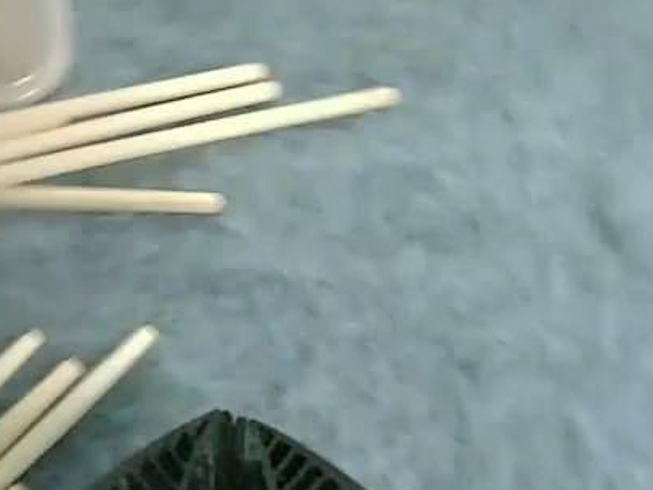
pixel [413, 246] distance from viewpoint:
0.195 m
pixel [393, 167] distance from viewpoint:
0.208 m
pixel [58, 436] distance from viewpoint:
0.159 m
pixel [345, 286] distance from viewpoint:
0.187 m
